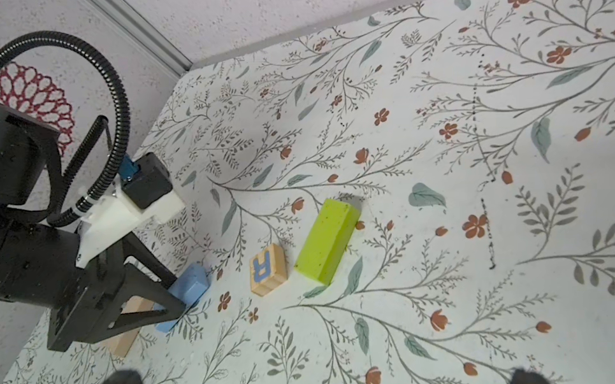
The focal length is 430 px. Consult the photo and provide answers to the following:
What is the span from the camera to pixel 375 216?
0.33 meters

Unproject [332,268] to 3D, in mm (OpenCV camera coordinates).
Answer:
(21, 53, 332)

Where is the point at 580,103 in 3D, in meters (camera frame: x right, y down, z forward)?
(0.177, -0.054, 0.263)

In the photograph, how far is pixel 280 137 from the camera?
47.4cm

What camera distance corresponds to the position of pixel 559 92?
0.28m

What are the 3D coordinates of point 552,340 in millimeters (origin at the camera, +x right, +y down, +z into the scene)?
(126, 70, 219)

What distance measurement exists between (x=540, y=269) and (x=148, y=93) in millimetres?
756

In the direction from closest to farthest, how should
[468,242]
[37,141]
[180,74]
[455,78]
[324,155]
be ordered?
[468,242], [37,141], [455,78], [324,155], [180,74]

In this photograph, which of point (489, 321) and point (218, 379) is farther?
point (218, 379)

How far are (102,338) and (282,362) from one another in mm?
162

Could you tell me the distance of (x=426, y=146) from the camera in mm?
331

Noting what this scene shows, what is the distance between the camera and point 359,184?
361 millimetres

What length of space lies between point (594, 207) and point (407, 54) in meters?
0.22

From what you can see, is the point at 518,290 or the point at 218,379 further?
the point at 218,379

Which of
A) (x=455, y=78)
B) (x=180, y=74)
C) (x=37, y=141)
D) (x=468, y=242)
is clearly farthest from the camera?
(x=180, y=74)

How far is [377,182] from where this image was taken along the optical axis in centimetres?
34.9

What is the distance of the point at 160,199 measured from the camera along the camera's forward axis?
14.13 inches

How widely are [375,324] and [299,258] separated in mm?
83

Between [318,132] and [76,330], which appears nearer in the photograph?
[76,330]

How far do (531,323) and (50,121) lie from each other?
0.75m

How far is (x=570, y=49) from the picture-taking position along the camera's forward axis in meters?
0.28

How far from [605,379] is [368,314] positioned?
0.14 m

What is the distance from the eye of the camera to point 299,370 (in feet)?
1.03
